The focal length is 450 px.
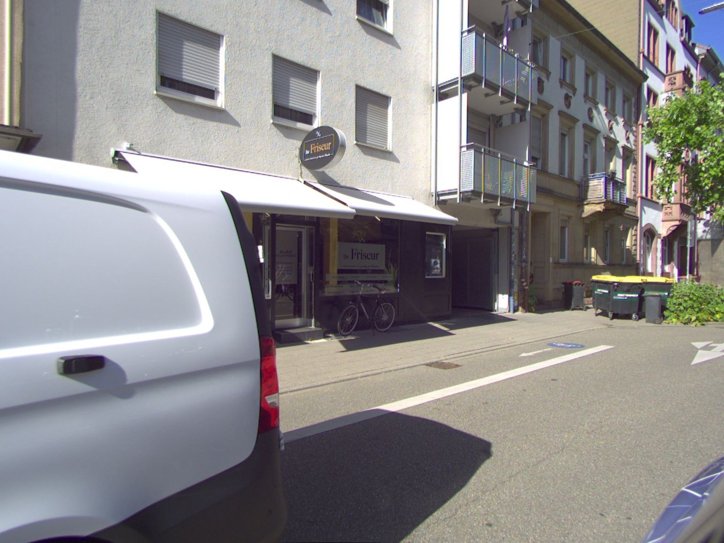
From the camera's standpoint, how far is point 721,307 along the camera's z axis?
14384 millimetres

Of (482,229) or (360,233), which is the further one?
(482,229)

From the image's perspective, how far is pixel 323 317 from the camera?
964 cm

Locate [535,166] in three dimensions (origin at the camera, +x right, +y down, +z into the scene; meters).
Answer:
(6.06, -3.53, 15.99)

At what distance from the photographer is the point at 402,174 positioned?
1139cm

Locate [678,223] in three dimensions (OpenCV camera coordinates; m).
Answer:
(17.91, -2.61, 26.47)

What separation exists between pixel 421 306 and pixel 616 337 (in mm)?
4505

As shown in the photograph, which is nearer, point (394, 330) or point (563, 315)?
point (394, 330)

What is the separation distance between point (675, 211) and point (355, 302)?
24.9 meters

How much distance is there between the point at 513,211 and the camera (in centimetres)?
1515

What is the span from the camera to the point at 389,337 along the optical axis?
9.59 m

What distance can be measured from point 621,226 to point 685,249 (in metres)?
14.6

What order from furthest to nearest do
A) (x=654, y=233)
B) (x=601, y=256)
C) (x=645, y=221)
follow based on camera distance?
(x=654, y=233) > (x=645, y=221) > (x=601, y=256)

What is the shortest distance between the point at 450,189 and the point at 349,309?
4.28 metres

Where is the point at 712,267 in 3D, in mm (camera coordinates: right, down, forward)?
(25314, -295, 34025)

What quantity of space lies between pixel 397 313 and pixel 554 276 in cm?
897

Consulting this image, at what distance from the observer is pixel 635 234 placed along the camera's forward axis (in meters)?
23.3

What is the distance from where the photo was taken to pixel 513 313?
47.2ft

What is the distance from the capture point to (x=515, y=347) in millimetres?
9361

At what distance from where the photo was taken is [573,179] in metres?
18.3

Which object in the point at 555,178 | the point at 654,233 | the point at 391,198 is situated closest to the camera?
the point at 391,198

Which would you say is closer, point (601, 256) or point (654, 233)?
point (601, 256)

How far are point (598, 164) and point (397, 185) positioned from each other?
1297 cm
